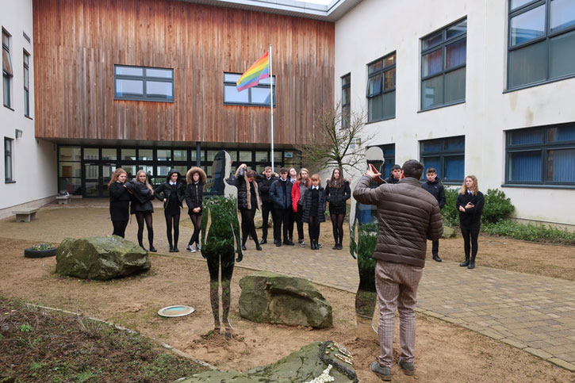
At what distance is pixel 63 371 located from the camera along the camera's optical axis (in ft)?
10.3

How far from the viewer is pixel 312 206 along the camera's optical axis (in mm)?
9242

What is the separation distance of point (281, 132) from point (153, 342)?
56.8ft

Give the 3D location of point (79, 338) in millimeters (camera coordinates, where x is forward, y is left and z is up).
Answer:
(3713, 1929, -1362)

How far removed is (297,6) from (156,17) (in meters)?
6.95

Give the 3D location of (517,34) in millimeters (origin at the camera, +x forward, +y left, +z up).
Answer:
(11938, -6864, 4686)

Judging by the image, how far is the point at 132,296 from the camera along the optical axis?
5598 mm

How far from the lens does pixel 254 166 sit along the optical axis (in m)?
24.5

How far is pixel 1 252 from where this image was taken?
27.3 feet

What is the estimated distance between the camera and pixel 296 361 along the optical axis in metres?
2.57

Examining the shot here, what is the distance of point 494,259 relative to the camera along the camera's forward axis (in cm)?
827

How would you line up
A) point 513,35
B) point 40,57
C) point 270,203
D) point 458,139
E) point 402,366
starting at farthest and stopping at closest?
1. point 40,57
2. point 458,139
3. point 513,35
4. point 270,203
5. point 402,366

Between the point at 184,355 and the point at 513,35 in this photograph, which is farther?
the point at 513,35

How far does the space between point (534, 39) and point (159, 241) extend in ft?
38.6

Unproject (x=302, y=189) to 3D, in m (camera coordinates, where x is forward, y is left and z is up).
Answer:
(9.44, -0.36, 0.04)

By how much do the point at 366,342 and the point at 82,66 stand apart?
1827 centimetres

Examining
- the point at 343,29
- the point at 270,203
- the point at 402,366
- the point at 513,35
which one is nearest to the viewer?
the point at 402,366

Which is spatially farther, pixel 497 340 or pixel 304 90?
pixel 304 90

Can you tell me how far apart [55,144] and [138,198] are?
16.5 m

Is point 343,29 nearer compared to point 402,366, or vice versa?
point 402,366

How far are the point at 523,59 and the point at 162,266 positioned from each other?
37.7ft

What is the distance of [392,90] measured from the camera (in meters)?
17.7

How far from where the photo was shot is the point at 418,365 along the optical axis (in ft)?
12.1
